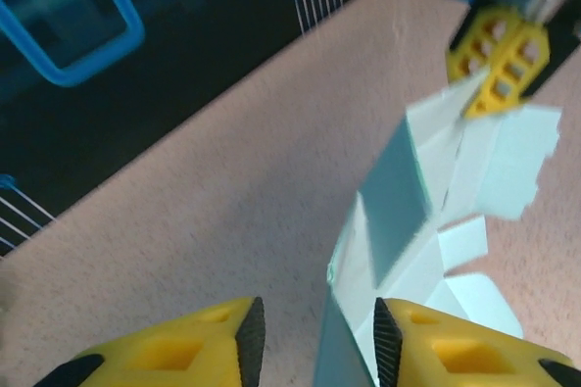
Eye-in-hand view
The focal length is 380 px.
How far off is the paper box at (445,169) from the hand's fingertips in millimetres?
187 mm.
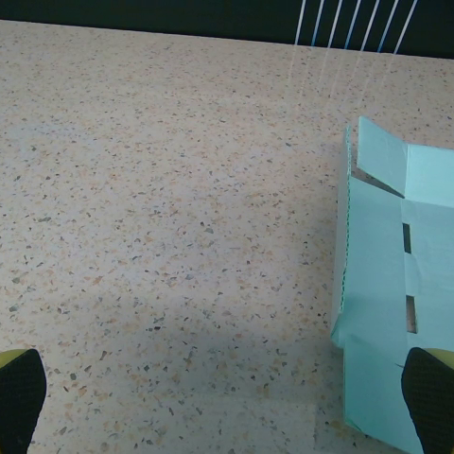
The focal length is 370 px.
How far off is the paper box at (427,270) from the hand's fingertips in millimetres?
167 mm.
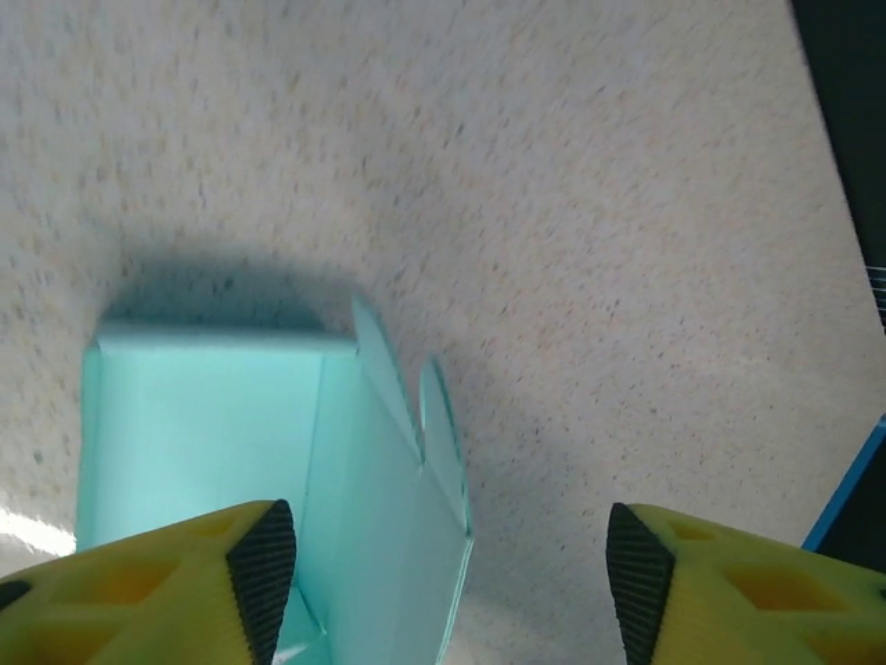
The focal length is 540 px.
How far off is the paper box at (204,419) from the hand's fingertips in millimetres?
194 mm.
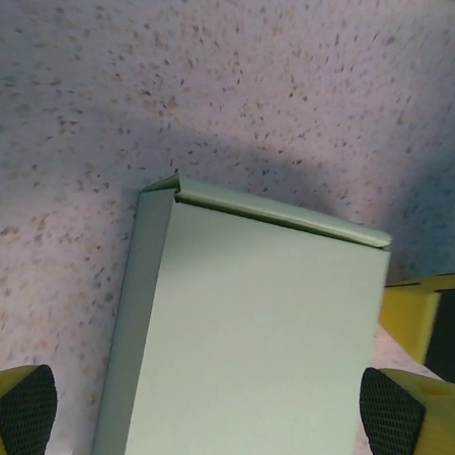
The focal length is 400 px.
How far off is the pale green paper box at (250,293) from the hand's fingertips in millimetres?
57 mm.
